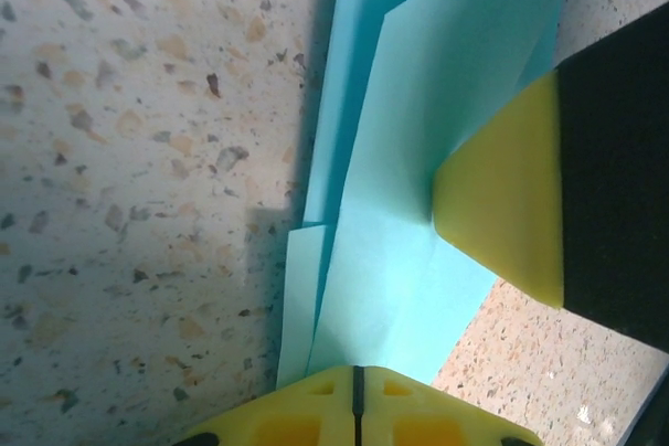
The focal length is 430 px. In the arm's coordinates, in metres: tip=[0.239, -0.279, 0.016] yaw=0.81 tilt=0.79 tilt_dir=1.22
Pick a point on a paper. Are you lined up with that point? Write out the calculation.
Paper: at (403, 294)
Going straight down, the gripper lands at: (341, 377)
Gap right in the picture ≈ 0.019 m
Gap up in the picture ≈ 0.016 m
Picture right, in the arm's axes = (cos(yaw), sin(yaw)) = (cos(0.81), sin(0.81)) = (0.689, 0.724)
Picture up, in the arm's axes = (-sin(yaw), cos(yaw)) = (-0.724, 0.689)
Move = gap right * picture right + gap up * picture up = 0.019 * (0.689, 0.724) + 0.016 * (-0.724, 0.689) = (0.002, 0.025) m
New position = tip + move = (0.239, -0.279) + (0.002, 0.025) = (0.241, -0.254) m
Length of the move = sqrt(0.002^2 + 0.025^2) = 0.025 m
Lined up (within 0.02 m)? 0.025 >= 0.02, so no
